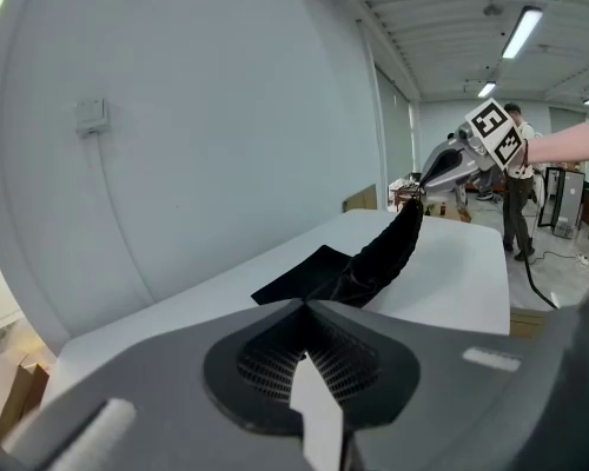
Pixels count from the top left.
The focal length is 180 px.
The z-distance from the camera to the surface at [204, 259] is 54.9 centimetres.
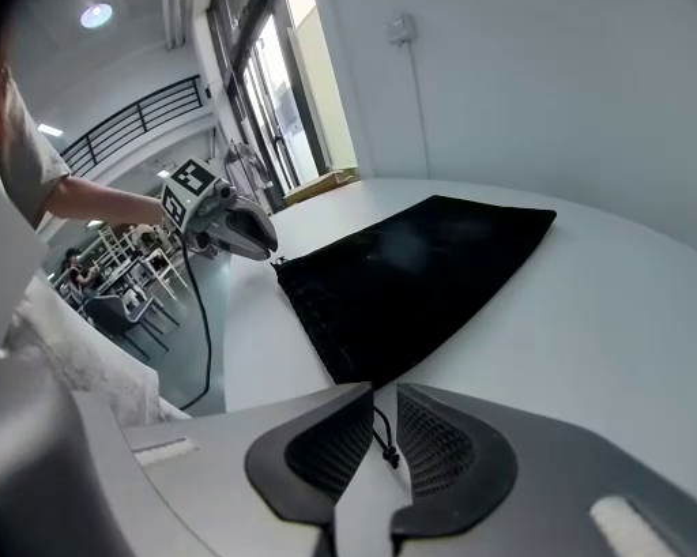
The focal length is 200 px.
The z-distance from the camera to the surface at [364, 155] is 85.2 centimetres.
